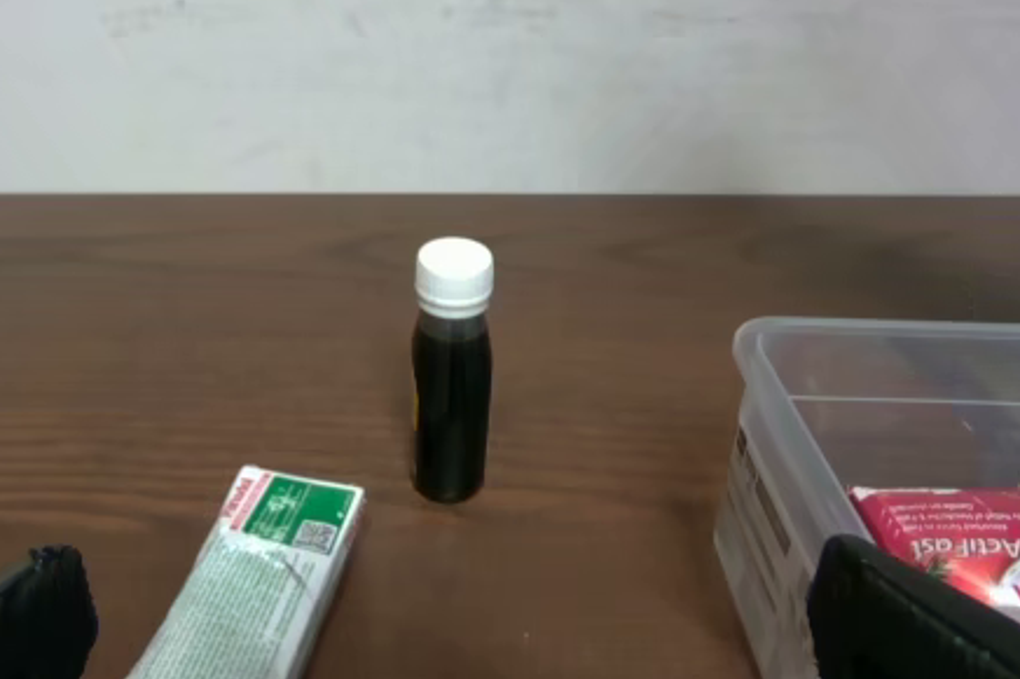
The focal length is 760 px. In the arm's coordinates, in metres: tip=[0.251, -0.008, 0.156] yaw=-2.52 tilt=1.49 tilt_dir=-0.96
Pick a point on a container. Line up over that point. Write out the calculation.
Container: pixel (892, 403)
Going straight down, the gripper lands: below the image
Gap right in the image ≈ 0.184 m
Gap up in the image ≈ 0.169 m
Image right, in the arm's axes = (cos(yaw), sin(yaw)) = (cos(-2.52), sin(-2.52)) = (-0.813, -0.582)
Image up, in the arm's axes = (-sin(yaw), cos(yaw)) = (0.582, -0.813)
Move = gap right × image right + gap up × image up = 0.184 × (-0.813, -0.582) + 0.169 × (0.582, -0.813) = (-0.051, -0.244) m
Target = tip + move = (0.251, -0.008) + (-0.051, -0.244) = (0.200, -0.252) m
Length of the move = √((-0.051)² + (-0.244)²) = 0.249 m
Lined up before moving (within 0.02 m)? 0.249 ≥ 0.02, so no
